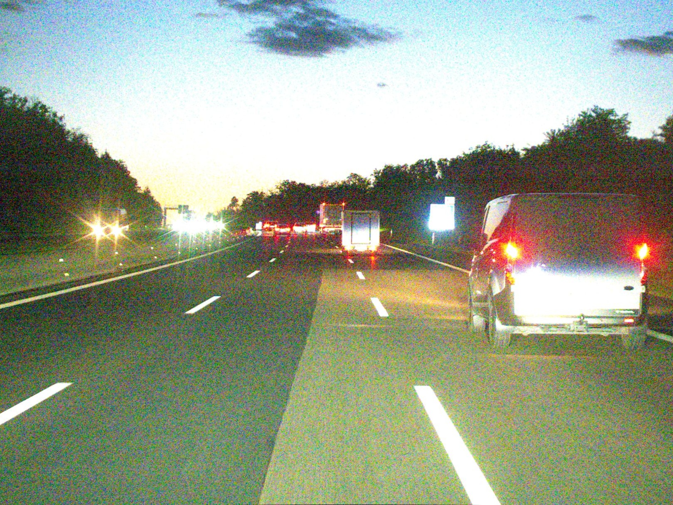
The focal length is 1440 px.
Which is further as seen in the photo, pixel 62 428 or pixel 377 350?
pixel 377 350

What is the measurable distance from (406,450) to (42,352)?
8.70m

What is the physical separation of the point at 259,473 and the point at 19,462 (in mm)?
1626

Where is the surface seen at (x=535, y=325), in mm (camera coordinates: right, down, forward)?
(2237, 811, 16194)

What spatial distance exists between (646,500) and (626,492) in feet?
0.56

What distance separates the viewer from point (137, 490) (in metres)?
8.49

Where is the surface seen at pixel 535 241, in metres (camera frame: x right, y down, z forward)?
(2.24, -0.12, 16.22)

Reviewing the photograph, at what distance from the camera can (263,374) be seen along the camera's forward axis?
15.2m

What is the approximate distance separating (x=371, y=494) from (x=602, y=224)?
8.38 metres

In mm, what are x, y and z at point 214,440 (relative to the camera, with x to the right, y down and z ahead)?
(-883, 1348, 10426)

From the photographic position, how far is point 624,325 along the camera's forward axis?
16153mm

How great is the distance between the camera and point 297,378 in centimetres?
1491

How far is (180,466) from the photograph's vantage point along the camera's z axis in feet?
30.6

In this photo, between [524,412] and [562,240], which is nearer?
[524,412]

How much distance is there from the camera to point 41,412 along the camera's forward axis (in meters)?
11.9

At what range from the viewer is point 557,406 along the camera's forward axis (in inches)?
500

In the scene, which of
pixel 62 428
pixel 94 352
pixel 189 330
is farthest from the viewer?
pixel 189 330

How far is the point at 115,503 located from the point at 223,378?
21.9ft

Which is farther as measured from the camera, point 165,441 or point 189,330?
point 189,330

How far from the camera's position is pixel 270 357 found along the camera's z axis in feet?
56.5

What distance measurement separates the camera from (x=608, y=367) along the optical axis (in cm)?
1632

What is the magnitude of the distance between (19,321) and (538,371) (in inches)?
397

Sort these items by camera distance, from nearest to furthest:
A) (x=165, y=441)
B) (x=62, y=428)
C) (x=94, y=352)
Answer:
(x=165, y=441)
(x=62, y=428)
(x=94, y=352)
